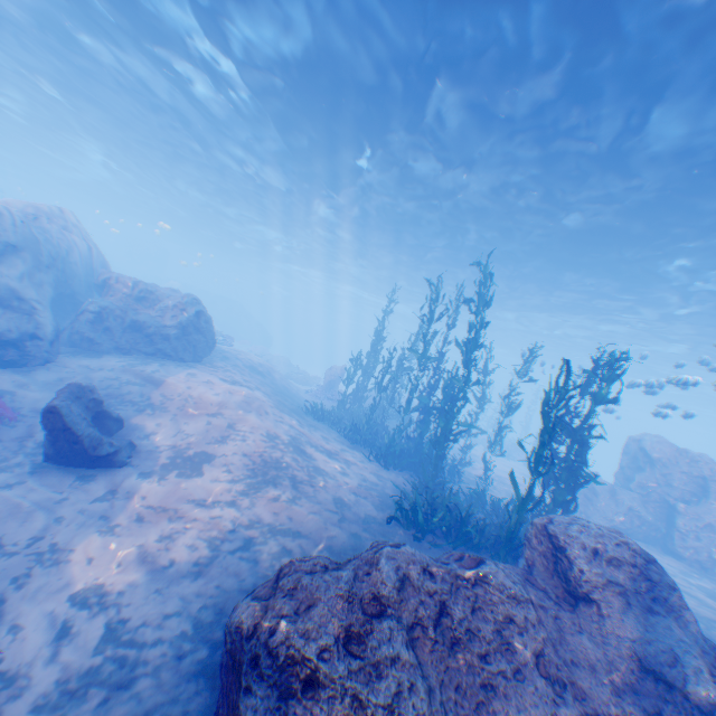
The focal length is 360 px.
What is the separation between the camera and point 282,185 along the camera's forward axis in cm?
2348

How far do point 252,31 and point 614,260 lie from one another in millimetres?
19167

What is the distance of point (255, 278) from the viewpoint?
6656 centimetres

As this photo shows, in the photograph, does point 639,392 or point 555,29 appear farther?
point 639,392

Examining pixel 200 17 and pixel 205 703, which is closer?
pixel 205 703

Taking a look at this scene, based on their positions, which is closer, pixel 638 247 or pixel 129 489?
pixel 129 489

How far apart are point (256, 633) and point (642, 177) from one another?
17.1 metres

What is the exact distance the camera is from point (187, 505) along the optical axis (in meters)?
7.19

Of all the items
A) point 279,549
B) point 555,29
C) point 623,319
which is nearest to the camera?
point 279,549

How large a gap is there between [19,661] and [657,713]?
7.61m

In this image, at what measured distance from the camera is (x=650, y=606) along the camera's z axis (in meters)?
5.15

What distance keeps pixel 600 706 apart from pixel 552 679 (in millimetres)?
533

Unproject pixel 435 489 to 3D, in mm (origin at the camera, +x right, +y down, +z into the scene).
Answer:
(2394, 4048, 11023)

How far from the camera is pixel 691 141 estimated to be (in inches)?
424

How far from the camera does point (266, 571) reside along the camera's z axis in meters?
6.07

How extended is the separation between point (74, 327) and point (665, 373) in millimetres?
47194

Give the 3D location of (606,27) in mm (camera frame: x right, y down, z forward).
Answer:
(6013, -7986, 8648)

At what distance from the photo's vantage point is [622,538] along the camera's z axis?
18.7 feet

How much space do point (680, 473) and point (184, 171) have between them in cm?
3504

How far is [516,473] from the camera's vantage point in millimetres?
22594

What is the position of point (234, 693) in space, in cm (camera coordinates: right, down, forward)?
(-117, 317, 339)

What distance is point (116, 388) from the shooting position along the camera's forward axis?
35.9ft

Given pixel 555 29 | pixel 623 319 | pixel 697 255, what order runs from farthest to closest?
pixel 623 319 → pixel 697 255 → pixel 555 29
